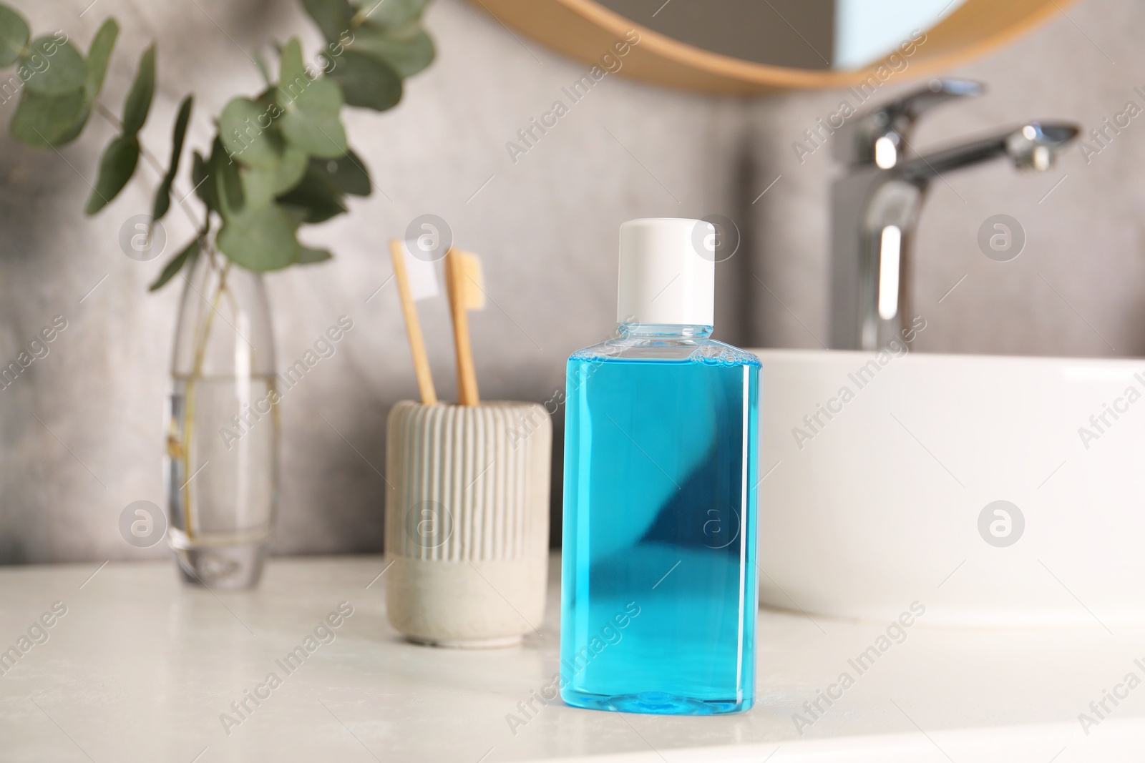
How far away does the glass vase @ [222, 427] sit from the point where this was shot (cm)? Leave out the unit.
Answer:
74.2
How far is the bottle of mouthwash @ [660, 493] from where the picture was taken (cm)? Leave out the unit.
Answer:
55.5
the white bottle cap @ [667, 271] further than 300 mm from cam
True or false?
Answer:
True
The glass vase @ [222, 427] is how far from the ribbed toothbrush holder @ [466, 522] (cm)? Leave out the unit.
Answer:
15.7
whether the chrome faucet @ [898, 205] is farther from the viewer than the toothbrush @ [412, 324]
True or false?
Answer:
True
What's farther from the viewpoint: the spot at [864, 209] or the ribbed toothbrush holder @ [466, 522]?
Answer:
spot at [864, 209]
